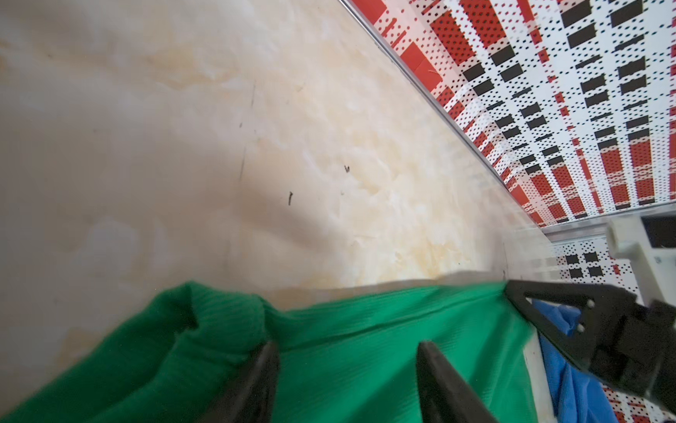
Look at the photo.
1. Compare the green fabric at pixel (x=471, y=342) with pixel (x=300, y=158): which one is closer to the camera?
pixel (x=300, y=158)
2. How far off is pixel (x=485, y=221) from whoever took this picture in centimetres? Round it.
31
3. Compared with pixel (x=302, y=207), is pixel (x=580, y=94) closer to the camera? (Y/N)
N.
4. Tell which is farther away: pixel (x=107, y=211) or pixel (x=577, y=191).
pixel (x=577, y=191)
